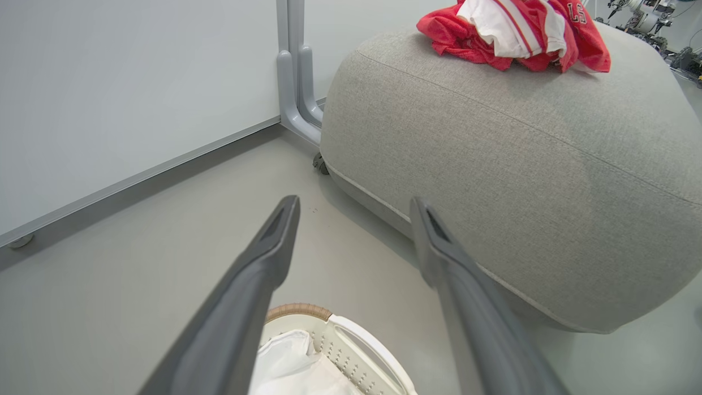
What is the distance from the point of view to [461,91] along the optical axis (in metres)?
0.37

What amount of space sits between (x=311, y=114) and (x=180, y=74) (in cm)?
33.5

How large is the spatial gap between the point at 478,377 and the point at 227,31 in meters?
0.66

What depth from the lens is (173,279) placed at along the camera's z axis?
18.60 inches

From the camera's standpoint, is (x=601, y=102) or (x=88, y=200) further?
(x=88, y=200)

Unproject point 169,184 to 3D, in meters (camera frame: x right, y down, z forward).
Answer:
(-0.424, -0.032, 0.630)

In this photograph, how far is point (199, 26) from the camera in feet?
1.63

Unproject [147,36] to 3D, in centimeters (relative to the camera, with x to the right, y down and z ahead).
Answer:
(-33.7, -26.8, 44.4)

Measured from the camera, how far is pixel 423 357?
0.44 meters

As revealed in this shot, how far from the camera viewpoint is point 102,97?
0.43 metres

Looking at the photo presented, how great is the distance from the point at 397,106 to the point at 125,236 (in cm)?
56.8

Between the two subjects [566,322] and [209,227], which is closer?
[566,322]

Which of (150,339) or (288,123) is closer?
(150,339)

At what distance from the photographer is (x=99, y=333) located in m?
0.39

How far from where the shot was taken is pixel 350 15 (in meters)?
0.76

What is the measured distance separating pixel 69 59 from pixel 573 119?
69.4 centimetres

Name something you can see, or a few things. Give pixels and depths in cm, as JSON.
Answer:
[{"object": "grey post", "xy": [292, 81], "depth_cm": 70.3}]

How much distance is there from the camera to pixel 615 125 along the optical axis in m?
0.32
